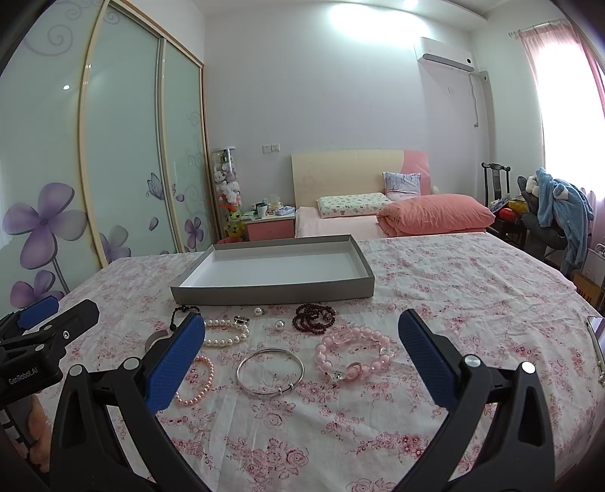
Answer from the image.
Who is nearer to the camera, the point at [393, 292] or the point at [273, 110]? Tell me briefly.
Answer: The point at [393, 292].
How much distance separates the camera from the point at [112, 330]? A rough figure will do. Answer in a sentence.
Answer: I'd estimate 0.3 m.
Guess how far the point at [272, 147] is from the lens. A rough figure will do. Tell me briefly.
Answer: Around 2.2 m.
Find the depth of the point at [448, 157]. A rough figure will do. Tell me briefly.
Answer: Close to 2.2 m.
